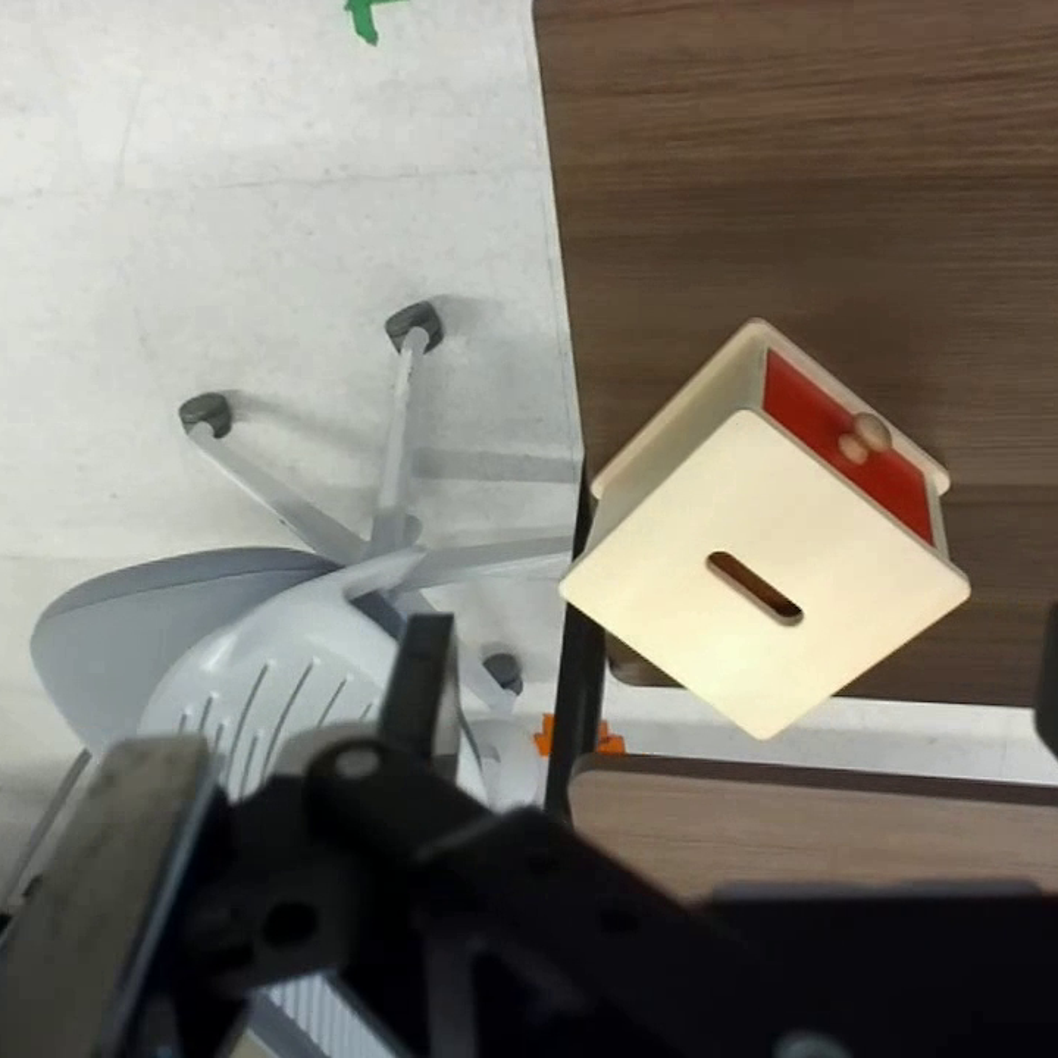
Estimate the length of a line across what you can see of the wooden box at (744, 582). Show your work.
Real size ≈ 18.6 cm
Opposite edges: (666, 676), (882, 418)
Size in pixels = √((882 - 666)² + (676 - 418)²) = 336 px
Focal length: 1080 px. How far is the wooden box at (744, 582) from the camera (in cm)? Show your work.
Distance from the camera = focal length · real size / size in pixels = 1080 · 18.6 / 336 = 59.8 cm
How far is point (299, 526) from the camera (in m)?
1.587
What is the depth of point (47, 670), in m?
1.327
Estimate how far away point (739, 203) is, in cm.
57.0
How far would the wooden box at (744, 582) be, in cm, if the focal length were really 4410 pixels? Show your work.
Distance from the camera = focal length · real size / size in pixels = 4410 · 18.6 / 336 = 244.1 cm
